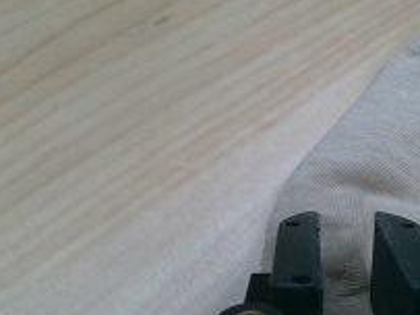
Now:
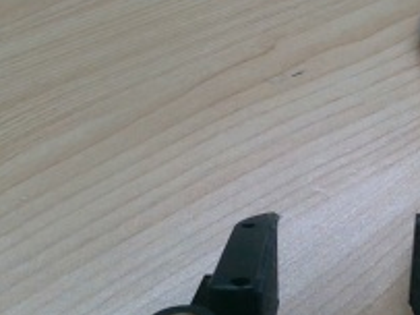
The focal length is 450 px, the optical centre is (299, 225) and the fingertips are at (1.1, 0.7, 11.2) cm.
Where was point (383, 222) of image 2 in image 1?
[265, 195]
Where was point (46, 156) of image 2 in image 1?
out of view
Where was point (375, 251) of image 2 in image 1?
[258, 227]
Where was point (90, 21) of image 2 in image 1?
out of view
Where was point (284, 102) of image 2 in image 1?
[143, 59]
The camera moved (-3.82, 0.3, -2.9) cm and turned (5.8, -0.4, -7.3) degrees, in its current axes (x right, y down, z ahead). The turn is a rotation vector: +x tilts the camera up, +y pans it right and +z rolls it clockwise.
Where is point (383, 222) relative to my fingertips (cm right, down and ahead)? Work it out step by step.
Same point in image 1: (265, 195)
Lens distortion: small
Corrected for the turn = (265, 195) rotated by (-5.8, 0.4, 7.3) degrees = (269, 237)
Shift in x = 269 - 383 = -114 px
Pixels from centre = 269 - 299 = -30 px
Depth = (focal length * move right - pixels from centre * move ahead) / shift = (450 * (-3.82) - (-30) * (-2.9)) / (-114) = (-1719 - 87) / (-114) = -1806 / (-114) = 15.8 cm
Right of the camera = (x - centre x) * depth / focal length = (383 - 299) * 15.8 / 450 = 2.9 cm
Down from the camera = (y - centre y) * depth / focal length = (222 - 225) * 15.8 / 450 = -0.1 cm
Offset = (right, down, depth) - fingertips = (2.9, -0.1, 15.8) - (1.1, 0.7, 11.2) = (1.8, -0.8, 4.6) cm
Between the fingers? no
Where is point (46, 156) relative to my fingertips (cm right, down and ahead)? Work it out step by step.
Same point in image 1: out of view, so can't triangulate
Depth by eye ~ 16.1 cm
Right of the camera ~ -9.2 cm
Down from the camera ~ -2.5 cm
Offset = (right, down, depth) - fingertips = (-9.2, -2.5, 16.1) - (1.1, 0.7, 11.2) = (-10.3, -3.2, 4.9) cm
Between the fingers? no
